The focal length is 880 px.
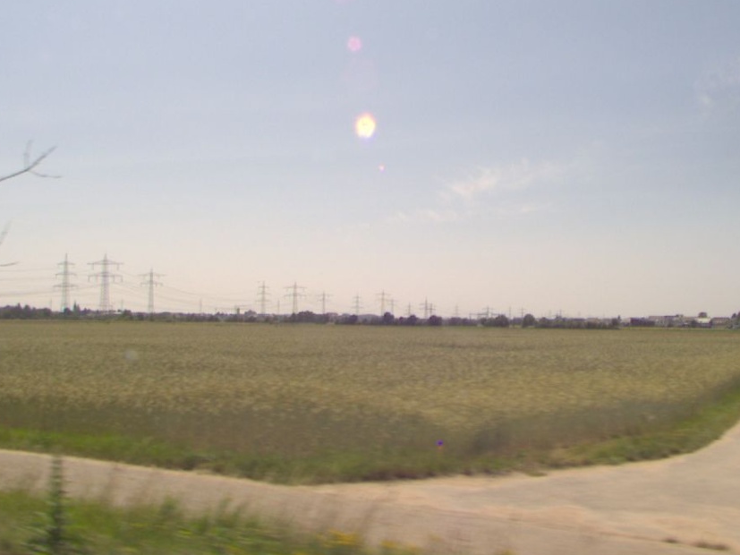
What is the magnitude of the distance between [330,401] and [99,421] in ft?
16.1

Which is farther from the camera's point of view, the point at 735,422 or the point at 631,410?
the point at 735,422

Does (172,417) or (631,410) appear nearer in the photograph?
(172,417)

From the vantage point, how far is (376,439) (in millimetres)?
15534

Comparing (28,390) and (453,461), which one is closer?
(453,461)

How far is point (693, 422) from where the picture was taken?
69.6 ft

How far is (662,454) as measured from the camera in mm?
16516

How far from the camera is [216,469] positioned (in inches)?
584

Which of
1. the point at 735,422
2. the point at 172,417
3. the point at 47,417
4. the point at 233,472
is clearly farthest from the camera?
the point at 735,422

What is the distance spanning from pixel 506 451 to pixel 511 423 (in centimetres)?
81

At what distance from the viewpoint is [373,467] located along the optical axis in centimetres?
1433

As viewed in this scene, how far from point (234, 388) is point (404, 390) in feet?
13.3

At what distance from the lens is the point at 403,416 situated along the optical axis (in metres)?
16.3

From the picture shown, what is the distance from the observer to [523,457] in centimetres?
1555

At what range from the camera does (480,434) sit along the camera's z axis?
15.7 metres

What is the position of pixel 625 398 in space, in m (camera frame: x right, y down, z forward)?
(5.70, 2.60, 19.28)

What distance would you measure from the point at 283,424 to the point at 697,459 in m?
7.92

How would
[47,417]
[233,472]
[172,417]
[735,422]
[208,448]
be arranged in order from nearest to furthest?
[233,472] < [208,448] < [172,417] < [47,417] < [735,422]

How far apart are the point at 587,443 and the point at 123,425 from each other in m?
9.26

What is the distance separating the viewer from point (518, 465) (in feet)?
49.1

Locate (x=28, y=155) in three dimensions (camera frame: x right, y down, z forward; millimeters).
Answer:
(-4596, -1569, 12064)

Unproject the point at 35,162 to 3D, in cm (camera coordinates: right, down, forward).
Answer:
(-448, -148, 1202)

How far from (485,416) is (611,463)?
2501mm
